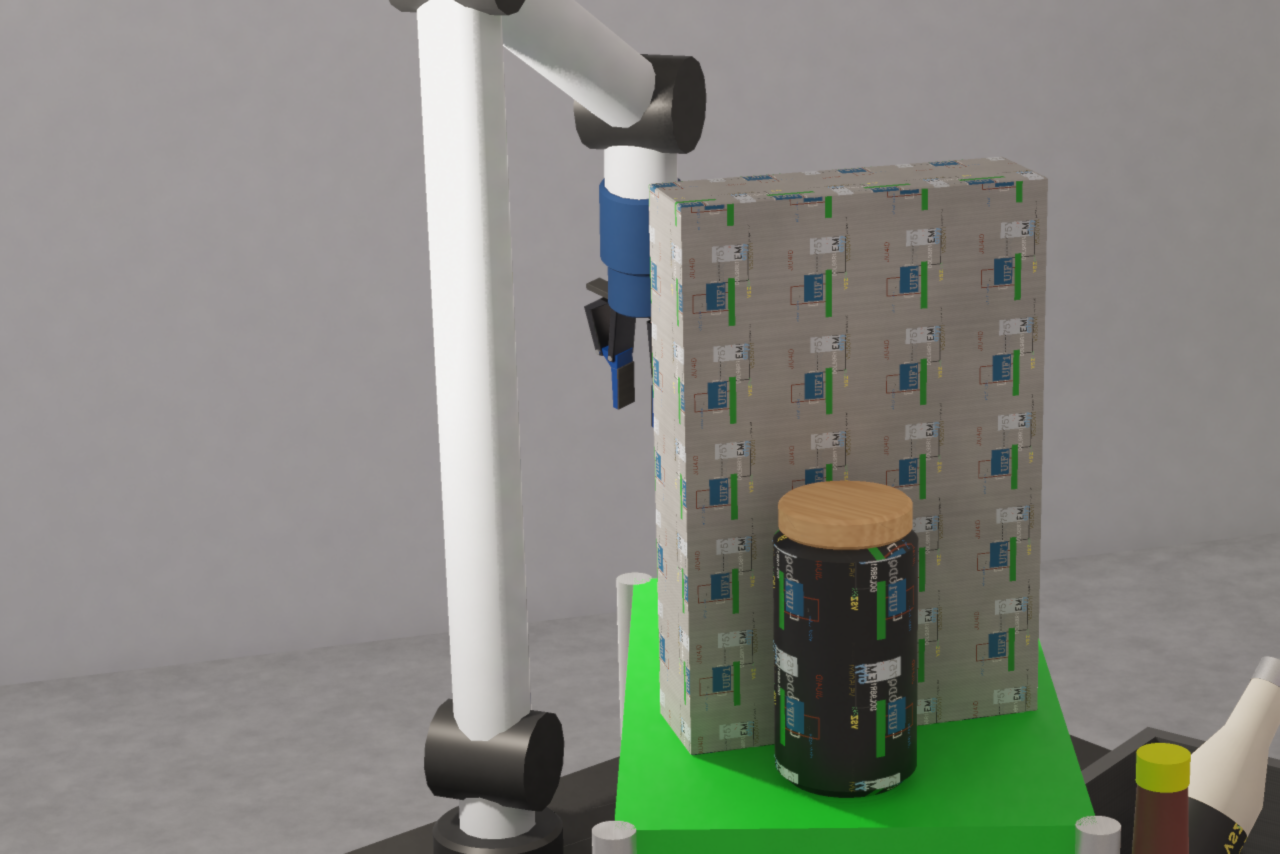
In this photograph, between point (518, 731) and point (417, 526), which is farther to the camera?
point (417, 526)

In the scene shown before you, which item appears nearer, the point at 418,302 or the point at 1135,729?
the point at 1135,729

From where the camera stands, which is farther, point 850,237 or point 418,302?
point 418,302

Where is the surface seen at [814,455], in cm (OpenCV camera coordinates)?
(8.8, 1.4, 137.6)

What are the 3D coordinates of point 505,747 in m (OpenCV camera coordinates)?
(-0.100, 0.239, 2.039)

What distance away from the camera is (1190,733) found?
13.103ft

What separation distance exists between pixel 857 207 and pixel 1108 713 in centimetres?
284.0

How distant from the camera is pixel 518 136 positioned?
4267 mm

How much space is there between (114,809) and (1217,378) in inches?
80.48

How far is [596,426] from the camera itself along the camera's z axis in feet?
14.546

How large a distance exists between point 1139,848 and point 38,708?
2910 mm

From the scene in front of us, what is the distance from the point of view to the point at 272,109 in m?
4.151

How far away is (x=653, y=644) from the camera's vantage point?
155.7 centimetres

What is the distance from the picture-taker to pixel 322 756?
13.076ft

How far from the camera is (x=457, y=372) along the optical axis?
196.3 centimetres

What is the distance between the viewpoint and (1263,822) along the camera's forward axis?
197.4 cm

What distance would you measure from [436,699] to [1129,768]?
230.2 cm
